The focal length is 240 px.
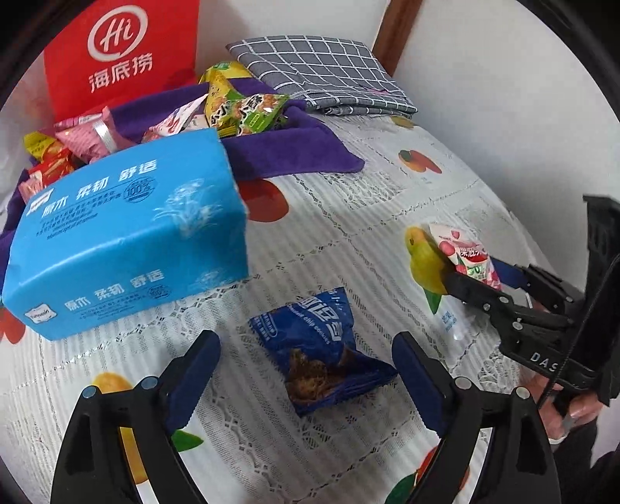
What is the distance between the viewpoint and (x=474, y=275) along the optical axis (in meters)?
0.146

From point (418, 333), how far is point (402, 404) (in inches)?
1.82

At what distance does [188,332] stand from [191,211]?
65mm

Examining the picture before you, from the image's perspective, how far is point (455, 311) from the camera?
15.0cm

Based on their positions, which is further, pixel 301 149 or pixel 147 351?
pixel 301 149

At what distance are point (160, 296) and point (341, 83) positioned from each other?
418mm

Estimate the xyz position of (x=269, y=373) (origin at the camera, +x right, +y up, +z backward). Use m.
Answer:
(-0.018, -0.053, -0.112)

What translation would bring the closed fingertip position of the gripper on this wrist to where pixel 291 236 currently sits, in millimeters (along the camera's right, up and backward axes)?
(-9, 57, -30)

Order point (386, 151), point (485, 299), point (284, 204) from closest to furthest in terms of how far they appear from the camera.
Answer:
point (485, 299) → point (284, 204) → point (386, 151)

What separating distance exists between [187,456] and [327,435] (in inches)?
2.81

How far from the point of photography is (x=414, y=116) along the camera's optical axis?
0.471m

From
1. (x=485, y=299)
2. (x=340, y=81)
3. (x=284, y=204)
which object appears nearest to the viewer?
(x=485, y=299)

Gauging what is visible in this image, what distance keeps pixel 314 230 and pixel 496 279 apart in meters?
0.160

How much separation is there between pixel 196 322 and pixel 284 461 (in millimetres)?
86

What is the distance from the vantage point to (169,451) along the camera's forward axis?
0.131 feet

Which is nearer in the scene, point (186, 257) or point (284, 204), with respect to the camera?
point (186, 257)

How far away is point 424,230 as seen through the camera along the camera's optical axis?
0.630 feet

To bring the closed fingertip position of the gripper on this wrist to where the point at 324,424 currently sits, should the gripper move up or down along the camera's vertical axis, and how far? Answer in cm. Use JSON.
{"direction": "down", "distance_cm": 4.2}

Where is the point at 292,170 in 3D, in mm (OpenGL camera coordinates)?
(-11, 85, -195)

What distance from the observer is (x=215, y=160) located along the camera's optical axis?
0.104 m

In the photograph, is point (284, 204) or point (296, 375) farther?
point (284, 204)

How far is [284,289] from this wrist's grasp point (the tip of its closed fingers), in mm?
27

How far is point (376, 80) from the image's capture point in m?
0.372

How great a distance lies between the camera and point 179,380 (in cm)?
6.9

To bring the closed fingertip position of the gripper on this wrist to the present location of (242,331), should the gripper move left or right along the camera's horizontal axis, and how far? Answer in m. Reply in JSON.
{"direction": "left", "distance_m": 0.033}

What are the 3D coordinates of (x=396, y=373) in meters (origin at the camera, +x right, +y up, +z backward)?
(0.048, -0.055, -0.111)

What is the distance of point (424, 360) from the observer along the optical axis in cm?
8.1
